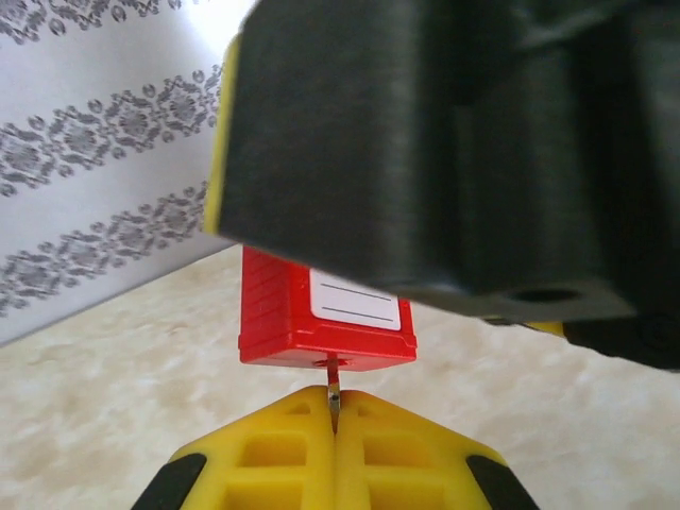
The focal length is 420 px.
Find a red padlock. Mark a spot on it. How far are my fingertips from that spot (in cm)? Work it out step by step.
Where the fingertips would meet: at (336, 411), depth ≈ 9.4 cm
Red padlock: at (305, 316), depth ≈ 8.1 cm
Ahead = object depth − fingertip depth = 8.1 − 9.4 = -1.3 cm
Right of the fingertips ≈ -0.6 cm
Down from the fingertips ≈ -2.3 cm
Distance = √(ahead² + right² + down²) = √((-1.3)² + (-0.6)² + (-2.3)²) = 2.7 cm
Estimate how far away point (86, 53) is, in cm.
43.1
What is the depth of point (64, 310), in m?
0.539
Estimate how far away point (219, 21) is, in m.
0.481
